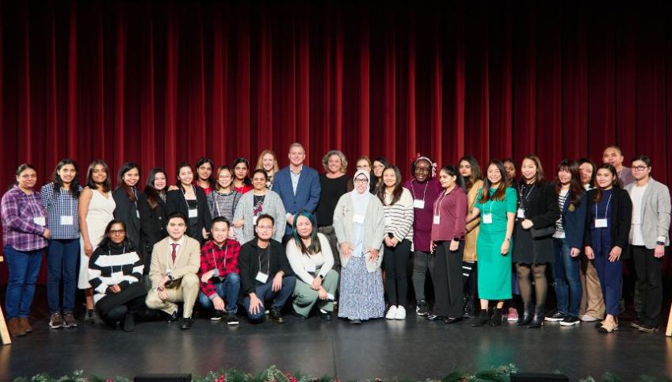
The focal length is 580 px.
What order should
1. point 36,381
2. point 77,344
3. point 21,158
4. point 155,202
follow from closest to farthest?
point 36,381
point 77,344
point 155,202
point 21,158

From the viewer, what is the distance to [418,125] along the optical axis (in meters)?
7.13

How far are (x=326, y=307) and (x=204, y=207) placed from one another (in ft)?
4.40

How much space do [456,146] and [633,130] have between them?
6.90ft

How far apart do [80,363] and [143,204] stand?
1.63 metres

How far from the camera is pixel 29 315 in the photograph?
4.93 meters

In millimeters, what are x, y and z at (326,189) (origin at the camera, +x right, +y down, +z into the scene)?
(-83, -11, 5281)

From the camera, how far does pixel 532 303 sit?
5.46 metres

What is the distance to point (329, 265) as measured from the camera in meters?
4.83

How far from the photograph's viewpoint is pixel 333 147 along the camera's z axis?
7.02 meters

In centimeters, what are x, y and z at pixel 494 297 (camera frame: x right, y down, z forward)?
(123, 83, 451)

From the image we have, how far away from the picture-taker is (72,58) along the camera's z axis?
6.56 metres

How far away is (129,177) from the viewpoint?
190 inches

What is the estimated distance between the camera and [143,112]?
22.1 ft

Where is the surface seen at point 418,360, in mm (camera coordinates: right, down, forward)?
(505, 1042, 3576)

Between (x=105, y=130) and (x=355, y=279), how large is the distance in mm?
3744

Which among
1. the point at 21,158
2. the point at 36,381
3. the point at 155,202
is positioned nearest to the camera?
the point at 36,381

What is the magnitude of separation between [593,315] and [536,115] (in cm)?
313

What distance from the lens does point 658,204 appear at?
4.36 meters

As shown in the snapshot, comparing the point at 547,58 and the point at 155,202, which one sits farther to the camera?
the point at 547,58

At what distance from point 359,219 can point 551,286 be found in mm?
2616

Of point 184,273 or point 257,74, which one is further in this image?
point 257,74
